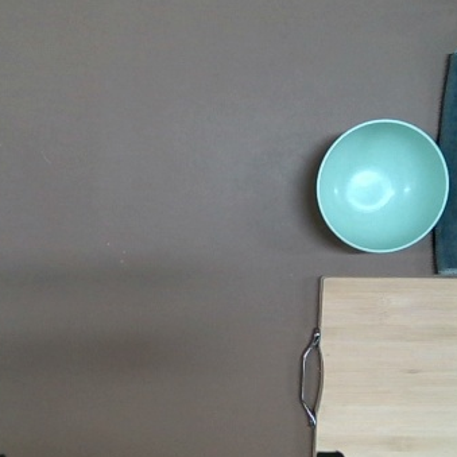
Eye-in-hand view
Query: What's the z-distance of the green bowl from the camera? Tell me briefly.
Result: The green bowl sits about 56.5cm away.
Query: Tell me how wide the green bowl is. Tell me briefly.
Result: I'd estimate 13.1cm.
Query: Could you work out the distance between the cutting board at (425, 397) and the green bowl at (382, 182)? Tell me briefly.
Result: Just about 24.9cm.
